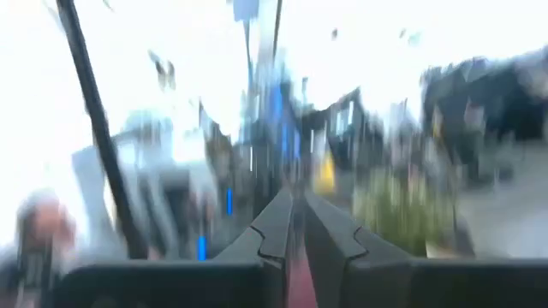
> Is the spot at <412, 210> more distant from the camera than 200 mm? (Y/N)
Y
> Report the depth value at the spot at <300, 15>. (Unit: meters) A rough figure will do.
3.10 m
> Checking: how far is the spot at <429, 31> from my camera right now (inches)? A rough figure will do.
117 in
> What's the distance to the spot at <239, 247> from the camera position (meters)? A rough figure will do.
0.07 m
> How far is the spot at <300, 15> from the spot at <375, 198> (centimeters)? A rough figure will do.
304 cm
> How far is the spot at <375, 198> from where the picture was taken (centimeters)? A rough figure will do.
55 cm
